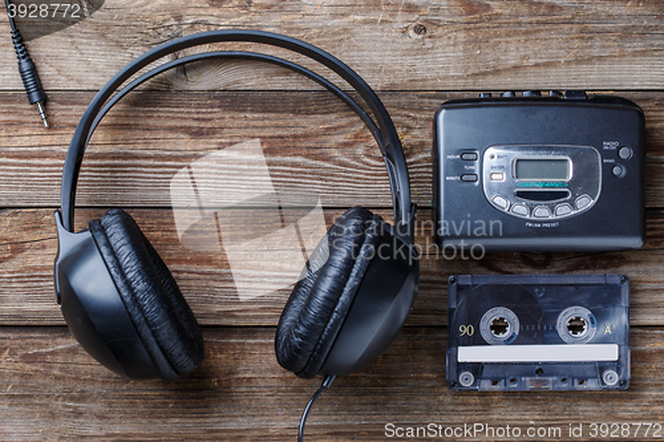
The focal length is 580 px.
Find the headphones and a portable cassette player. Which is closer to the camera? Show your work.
Headphones: at (318, 303), depth ≈ 28.1 cm
Portable cassette player: at (539, 171), depth ≈ 33.2 cm
Compare the depths: 28.1 < 33.2
Closer to the camera: headphones
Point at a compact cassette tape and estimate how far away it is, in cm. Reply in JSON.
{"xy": [538, 332], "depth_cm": 35.4}
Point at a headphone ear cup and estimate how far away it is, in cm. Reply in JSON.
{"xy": [149, 295], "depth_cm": 28.8}
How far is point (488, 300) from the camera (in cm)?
35.3
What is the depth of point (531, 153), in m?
0.331
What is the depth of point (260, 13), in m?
0.357
